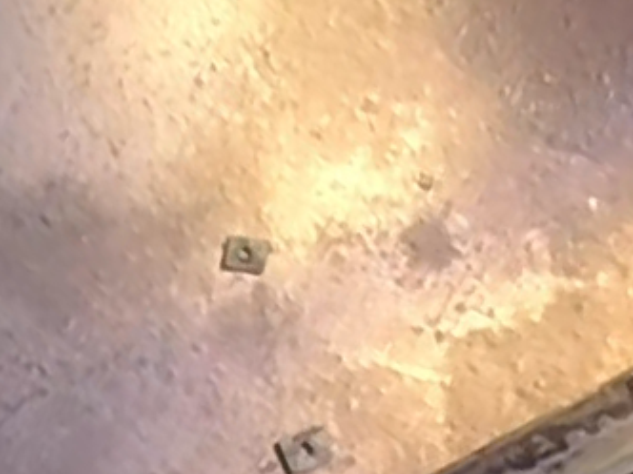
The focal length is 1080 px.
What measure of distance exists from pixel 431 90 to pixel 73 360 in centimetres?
40.1

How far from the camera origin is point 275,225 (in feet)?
3.055

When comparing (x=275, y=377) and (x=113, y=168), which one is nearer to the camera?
(x=275, y=377)

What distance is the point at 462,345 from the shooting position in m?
0.878

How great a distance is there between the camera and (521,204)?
0.938 meters

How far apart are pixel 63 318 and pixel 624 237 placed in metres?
0.474

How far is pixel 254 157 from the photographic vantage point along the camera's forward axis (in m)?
0.966

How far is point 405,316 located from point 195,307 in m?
0.174

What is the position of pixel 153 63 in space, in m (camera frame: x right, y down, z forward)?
(-0.154, -0.164, 1.017)

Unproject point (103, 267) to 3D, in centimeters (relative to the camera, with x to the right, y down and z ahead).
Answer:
(-18.2, 2.6, 91.7)

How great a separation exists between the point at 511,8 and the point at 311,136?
0.762ft

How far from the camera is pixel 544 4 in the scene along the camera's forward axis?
103.6 cm

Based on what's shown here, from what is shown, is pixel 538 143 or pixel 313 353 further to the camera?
pixel 538 143

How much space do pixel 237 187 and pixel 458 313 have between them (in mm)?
222

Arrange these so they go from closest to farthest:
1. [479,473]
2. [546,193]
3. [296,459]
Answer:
[479,473], [296,459], [546,193]

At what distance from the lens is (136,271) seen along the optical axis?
3.006 feet

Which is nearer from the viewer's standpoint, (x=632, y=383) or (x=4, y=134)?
(x=632, y=383)

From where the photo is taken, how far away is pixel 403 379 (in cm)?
86.2

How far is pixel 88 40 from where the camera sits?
102.7 cm

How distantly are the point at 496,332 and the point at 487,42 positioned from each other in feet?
0.954

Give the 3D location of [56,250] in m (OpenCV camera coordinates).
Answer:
(-0.225, 0.011, 0.924)

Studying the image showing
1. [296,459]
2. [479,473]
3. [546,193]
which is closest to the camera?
[479,473]

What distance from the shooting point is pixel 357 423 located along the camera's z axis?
2.783ft
